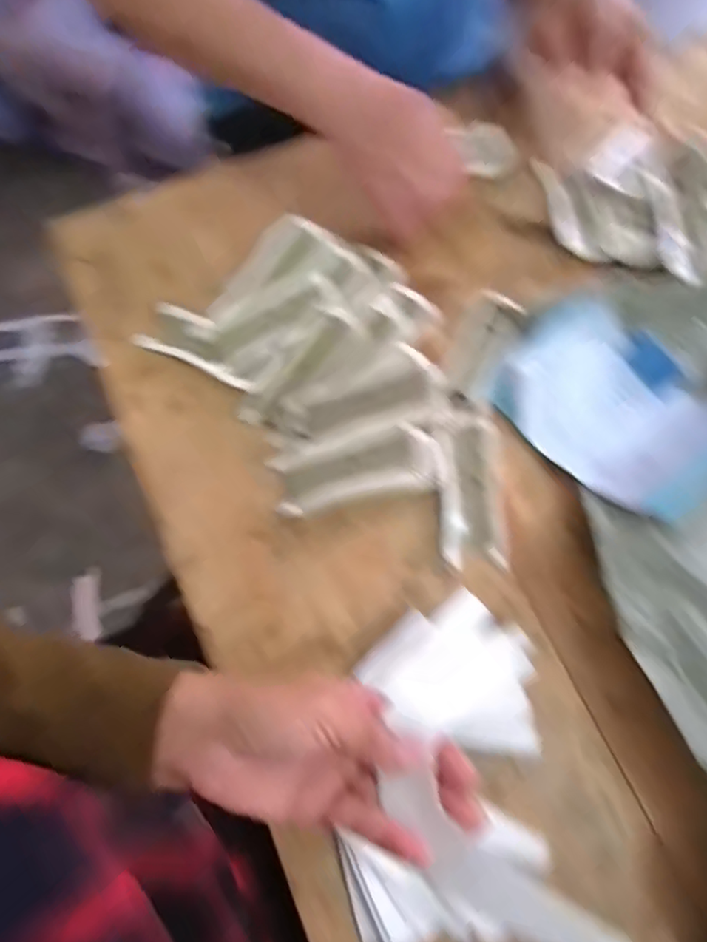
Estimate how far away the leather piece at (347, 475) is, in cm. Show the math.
Opposite edges: (280, 484), (437, 451)
Real span ≈ 12.6 cm
Span in the image = √((437 − 280)² + (484 − 451)²) = 160 px
Focal length ≈ 540 px
Distance = focal length × real span / span in the image = 540 × 12.6 / 160 = 42.5 cm
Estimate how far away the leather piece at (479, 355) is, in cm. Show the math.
Opposite edges: (504, 295), (455, 399)
Real span ≈ 9.8 cm
Span in the image = √((504 − 455)² + (399 − 295)²) = 115 px
Distance = focal length × real span / span in the image = 540 × 9.8 / 115 = 46.0 cm
